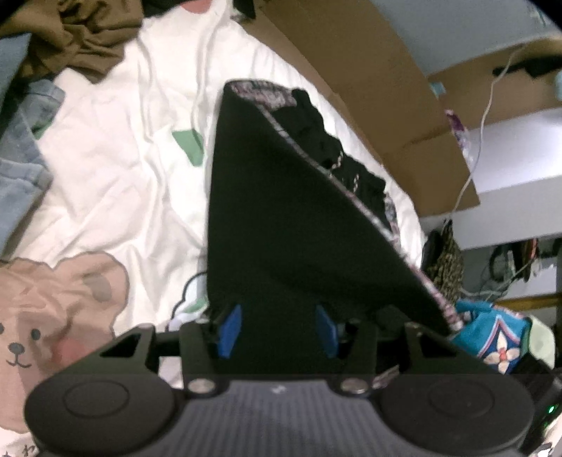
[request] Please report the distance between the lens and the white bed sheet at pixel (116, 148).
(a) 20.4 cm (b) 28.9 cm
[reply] a
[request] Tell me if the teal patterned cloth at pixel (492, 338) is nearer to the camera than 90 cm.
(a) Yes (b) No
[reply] a
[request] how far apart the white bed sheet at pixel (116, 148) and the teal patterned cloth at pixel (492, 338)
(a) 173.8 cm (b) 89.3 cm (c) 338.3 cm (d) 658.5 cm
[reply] b
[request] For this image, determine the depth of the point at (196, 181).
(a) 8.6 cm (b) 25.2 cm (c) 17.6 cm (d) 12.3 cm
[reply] b
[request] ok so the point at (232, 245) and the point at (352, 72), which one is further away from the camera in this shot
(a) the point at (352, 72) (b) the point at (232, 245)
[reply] a
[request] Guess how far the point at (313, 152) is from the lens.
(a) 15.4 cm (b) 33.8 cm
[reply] b
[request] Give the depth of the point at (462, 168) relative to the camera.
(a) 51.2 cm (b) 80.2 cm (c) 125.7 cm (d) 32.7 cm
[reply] a
